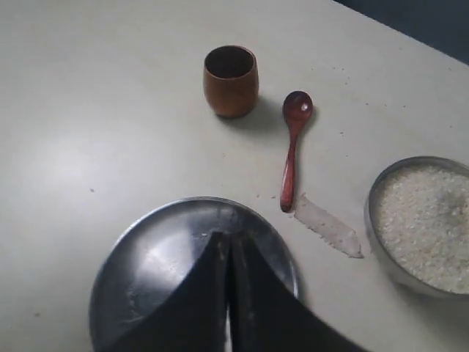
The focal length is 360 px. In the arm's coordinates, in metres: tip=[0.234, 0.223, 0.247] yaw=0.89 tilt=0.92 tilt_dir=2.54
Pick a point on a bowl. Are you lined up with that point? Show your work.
Bowl: pixel (398, 273)
Going straight down, the gripper lands at: (252, 344)
Error right in the picture: about 0.133 m
Error up in the picture: about 0.054 m
Picture right, in the arm's axes = (cos(yaw), sin(yaw)) = (cos(0.89), sin(0.89)) = (0.629, 0.777)
Picture up, in the arm's axes = (-sin(yaw), cos(yaw)) = (-0.777, 0.629)
Move = error right * picture right + error up * picture up = 0.133 * (0.629, 0.777) + 0.054 * (-0.777, 0.629) = (0.042, 0.137) m
Goal = tip + move = (0.234, 0.223) + (0.042, 0.137) = (0.276, 0.360) m
Length of the move = sqrt(0.042^2 + 0.137^2) = 0.143 m
Lined up (within 0.02 m)? 0.143 >= 0.02, so no
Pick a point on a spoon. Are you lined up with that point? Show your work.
Spoon: pixel (297, 104)
Going straight down, the gripper lands at: (252, 344)
Error right in the picture: about 0.068 m
Error up in the picture: about 0.298 m
Picture right, in the arm's axes = (cos(yaw), sin(yaw)) = (cos(0.89), sin(0.89)) = (0.629, 0.777)
Picture up, in the arm's axes = (-sin(yaw), cos(yaw)) = (-0.777, 0.629)
Move = error right * picture right + error up * picture up = 0.068 * (0.629, 0.777) + 0.298 * (-0.777, 0.629) = (-0.189, 0.240) m
Goal = tip + move = (0.234, 0.223) + (-0.189, 0.240) = (0.045, 0.463) m
Length of the move = sqrt((-0.189)^2 + 0.240^2) = 0.305 m
Lined up (within 0.02 m)? 0.305 >= 0.02, so no
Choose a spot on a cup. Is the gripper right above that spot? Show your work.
Cup: pixel (230, 70)
Going straight down, the gripper lands at: (252, 344)
Error right in the picture: about -0.024 m
Error up in the picture: about 0.333 m
Picture right, in the arm's axes = (cos(yaw), sin(yaw)) = (cos(0.89), sin(0.89)) = (0.629, 0.777)
Picture up, in the arm's axes = (-sin(yaw), cos(yaw)) = (-0.777, 0.629)
Move = error right * picture right + error up * picture up = -0.024 * (0.629, 0.777) + 0.333 * (-0.777, 0.629) = (-0.274, 0.191) m
Goal = tip + move = (0.234, 0.223) + (-0.274, 0.191) = (-0.040, 0.414) m
Length of the move = sqrt((-0.274)^2 + 0.191^2) = 0.334 m
Lined up (within 0.02 m)? 0.334 >= 0.02, so no
